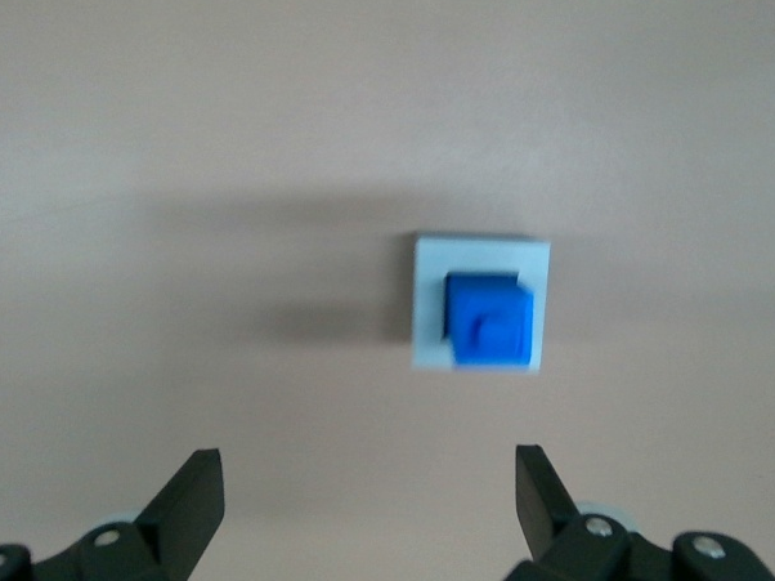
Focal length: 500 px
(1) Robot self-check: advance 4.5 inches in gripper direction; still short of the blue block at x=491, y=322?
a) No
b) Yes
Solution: b) Yes
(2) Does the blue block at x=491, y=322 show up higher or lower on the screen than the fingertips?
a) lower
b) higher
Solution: b) higher
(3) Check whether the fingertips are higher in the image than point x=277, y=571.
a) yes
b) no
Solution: a) yes
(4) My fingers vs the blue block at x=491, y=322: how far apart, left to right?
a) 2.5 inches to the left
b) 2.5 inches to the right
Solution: b) 2.5 inches to the right
